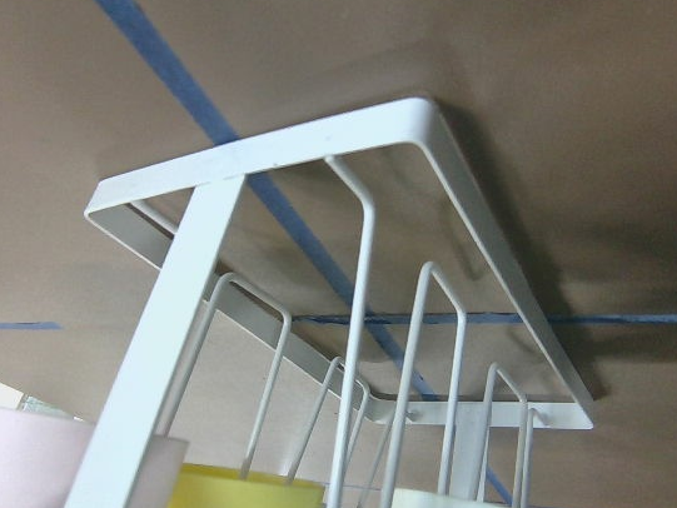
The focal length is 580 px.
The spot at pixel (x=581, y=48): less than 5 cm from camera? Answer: no
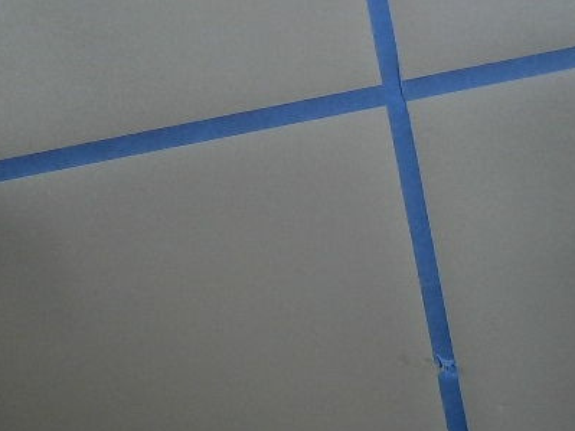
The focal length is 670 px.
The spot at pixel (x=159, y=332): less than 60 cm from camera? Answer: yes
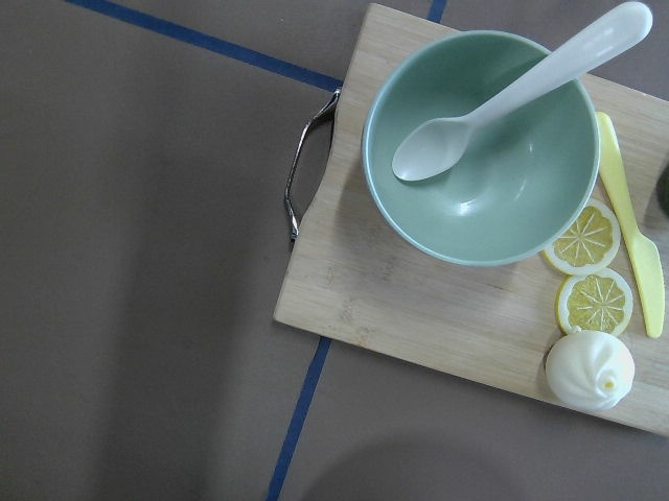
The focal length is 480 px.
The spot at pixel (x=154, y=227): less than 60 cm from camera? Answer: yes
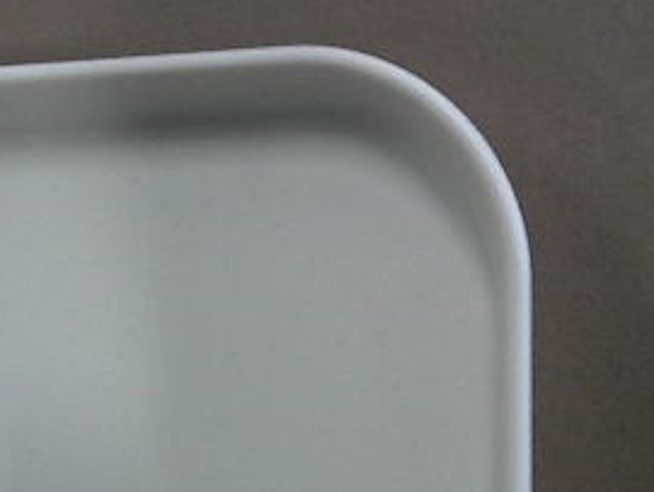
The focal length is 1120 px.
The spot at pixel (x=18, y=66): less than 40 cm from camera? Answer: yes
